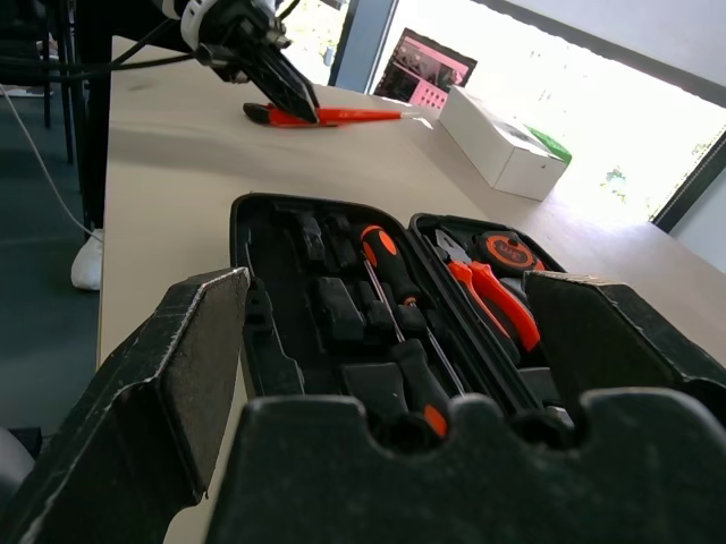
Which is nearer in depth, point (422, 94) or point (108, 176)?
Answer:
Point (108, 176)
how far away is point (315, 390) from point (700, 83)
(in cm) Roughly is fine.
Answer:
86 cm
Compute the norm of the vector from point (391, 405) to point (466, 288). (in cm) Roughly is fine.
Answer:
13 cm
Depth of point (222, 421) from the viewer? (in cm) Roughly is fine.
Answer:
8 cm
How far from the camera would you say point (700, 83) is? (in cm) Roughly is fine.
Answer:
73 cm
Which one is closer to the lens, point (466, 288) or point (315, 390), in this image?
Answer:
Point (315, 390)
